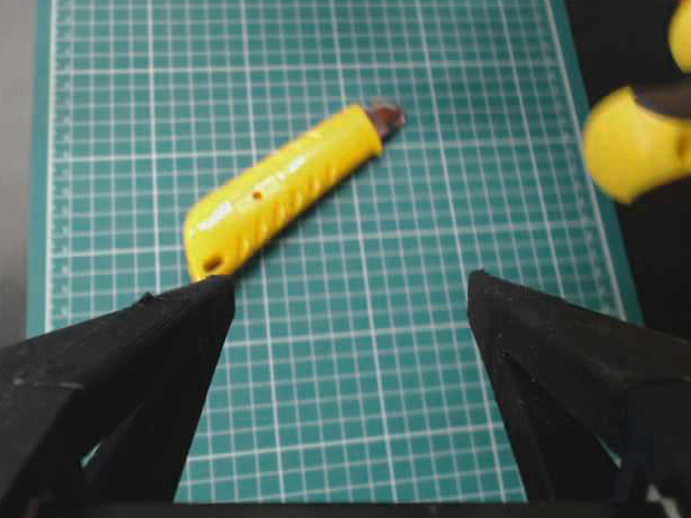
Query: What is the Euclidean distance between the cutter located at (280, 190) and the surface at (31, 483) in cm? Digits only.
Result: 26.6
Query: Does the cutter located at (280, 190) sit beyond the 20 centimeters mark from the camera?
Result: yes
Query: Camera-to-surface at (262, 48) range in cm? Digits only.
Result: 38.0
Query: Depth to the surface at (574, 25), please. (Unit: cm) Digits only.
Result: 41.3
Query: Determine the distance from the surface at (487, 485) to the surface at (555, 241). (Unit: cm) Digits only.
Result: 12.5
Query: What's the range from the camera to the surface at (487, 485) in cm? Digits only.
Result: 32.6
